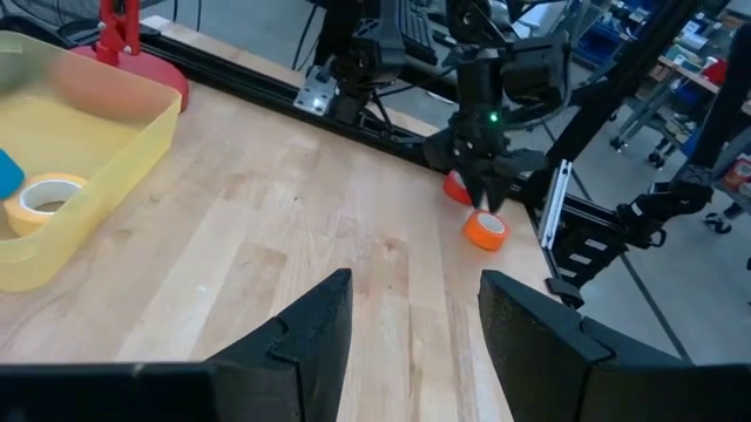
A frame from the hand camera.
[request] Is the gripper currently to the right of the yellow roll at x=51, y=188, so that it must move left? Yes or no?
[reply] Yes.
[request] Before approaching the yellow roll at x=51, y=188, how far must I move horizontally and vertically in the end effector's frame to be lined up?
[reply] Left by 29.3 centimetres / down by 3.3 centimetres.
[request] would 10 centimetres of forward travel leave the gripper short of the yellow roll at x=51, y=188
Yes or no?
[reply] Yes.
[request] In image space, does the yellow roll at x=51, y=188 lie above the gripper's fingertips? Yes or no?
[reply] Yes.
